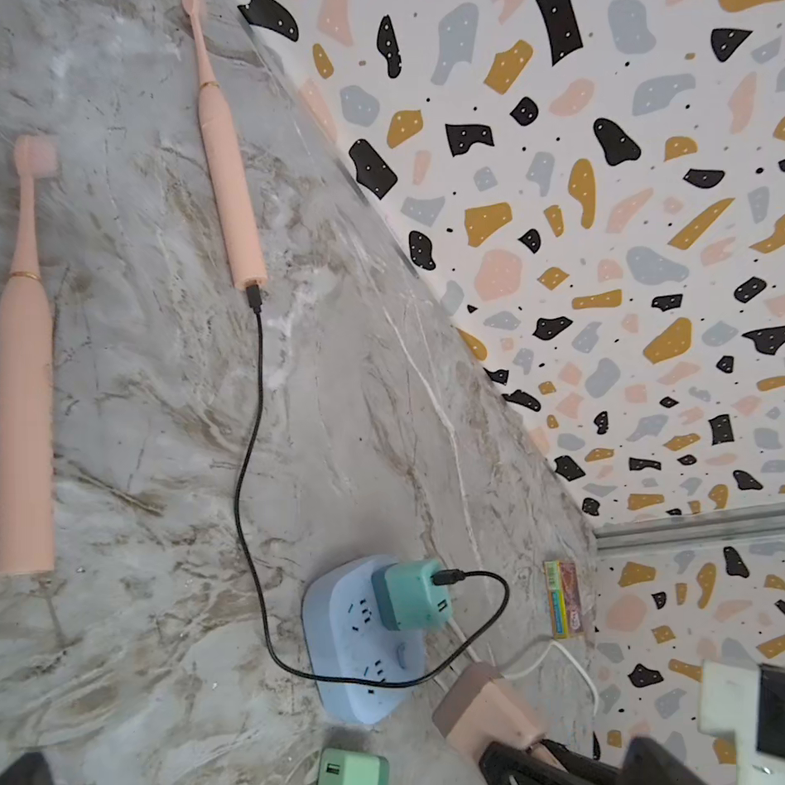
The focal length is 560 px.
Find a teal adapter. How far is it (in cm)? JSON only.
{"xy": [413, 600], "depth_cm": 38.1}
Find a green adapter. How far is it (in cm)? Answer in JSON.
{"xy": [352, 777], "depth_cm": 36.1}
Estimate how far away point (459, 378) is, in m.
0.626
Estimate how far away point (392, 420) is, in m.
0.513
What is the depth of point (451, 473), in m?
0.575
